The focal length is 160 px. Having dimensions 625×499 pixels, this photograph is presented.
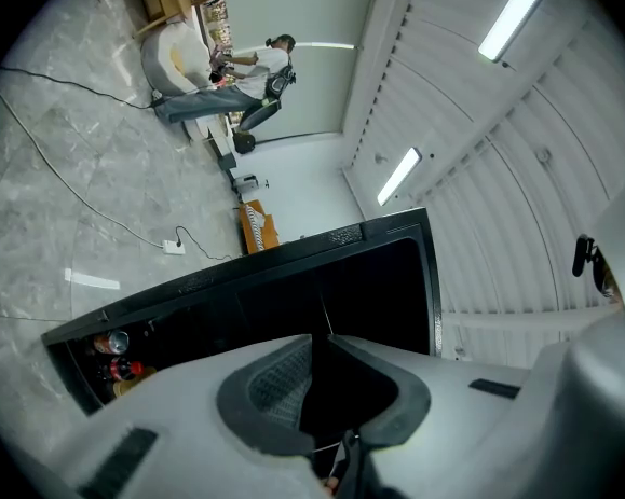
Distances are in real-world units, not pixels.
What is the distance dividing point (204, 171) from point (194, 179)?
418 mm

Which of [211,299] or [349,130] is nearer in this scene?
[211,299]

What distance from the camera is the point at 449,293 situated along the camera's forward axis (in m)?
1.94

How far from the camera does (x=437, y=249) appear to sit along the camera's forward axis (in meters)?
2.03

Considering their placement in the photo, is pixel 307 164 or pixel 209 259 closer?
pixel 209 259

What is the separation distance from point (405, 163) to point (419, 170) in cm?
40.5

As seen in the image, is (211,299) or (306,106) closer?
(211,299)

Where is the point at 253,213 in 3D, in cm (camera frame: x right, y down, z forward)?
(-109.0, -65.8, 289.2)

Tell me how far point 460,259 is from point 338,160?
10.592ft

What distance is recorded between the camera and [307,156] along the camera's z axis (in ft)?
10.68

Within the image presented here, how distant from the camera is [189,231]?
4.238ft

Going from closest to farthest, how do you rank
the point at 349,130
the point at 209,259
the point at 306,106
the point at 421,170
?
the point at 209,259
the point at 421,170
the point at 306,106
the point at 349,130

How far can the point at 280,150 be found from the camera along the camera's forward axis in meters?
2.91

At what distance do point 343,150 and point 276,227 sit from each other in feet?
7.51

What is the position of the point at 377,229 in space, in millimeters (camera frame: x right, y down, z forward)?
(77, -25, 185)

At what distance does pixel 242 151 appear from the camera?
2656mm

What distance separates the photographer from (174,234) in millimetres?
1059

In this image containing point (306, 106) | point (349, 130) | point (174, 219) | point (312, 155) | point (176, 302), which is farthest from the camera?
point (312, 155)

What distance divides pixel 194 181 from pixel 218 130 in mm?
1058

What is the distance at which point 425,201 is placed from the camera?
201.5cm

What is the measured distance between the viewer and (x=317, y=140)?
2953 millimetres

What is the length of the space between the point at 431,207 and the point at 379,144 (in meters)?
1.52

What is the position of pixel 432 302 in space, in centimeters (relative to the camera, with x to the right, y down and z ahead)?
(17.9, 7.8, 20.2)
